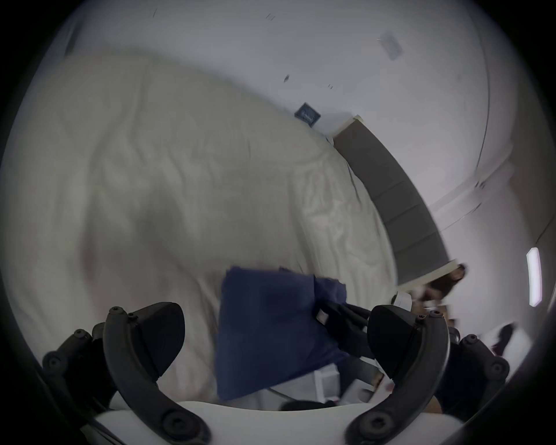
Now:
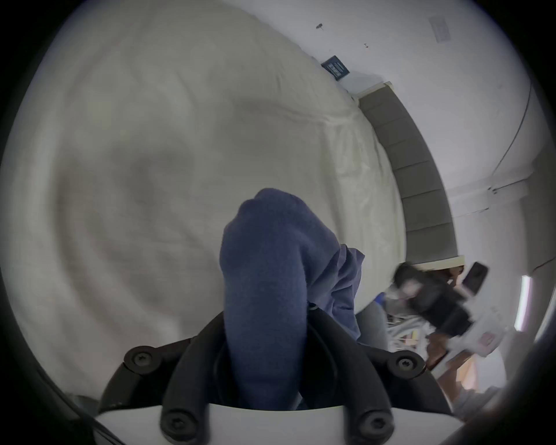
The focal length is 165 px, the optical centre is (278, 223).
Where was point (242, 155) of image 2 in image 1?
[220, 212]
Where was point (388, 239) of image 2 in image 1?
[372, 263]
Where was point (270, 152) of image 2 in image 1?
[243, 207]
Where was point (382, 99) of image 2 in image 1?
[354, 133]
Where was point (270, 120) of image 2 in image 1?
[242, 181]
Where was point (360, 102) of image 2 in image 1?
[335, 142]
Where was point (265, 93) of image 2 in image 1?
[237, 157]
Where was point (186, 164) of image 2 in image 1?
[181, 221]
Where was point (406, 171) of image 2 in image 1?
[384, 196]
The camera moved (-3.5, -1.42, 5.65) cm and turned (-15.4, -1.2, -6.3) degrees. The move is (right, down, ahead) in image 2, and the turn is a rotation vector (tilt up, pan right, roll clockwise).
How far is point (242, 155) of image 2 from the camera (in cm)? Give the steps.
In image 1: (220, 212)
Lens distortion: small
Without the rotation = (220, 212) rotated by (15.4, 1.2, 6.3) degrees = (225, 159)
Disparity in x = 225 - 242 = -17 px
Pixels from centre = 225 - 278 = -53 px
Depth = (focal length * move right - pixels from centre * move ahead) / disparity = (165 * (-3.5) - (-53) * 5.65) / (-17) = (-577.5 - (-299.45)) / (-17) = -278.05 / (-17) = 16.4 cm
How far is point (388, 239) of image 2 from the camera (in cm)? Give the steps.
In image 1: (372, 263)
Lens distortion: too large to triangulate
Depth by eye: about 48.6 cm
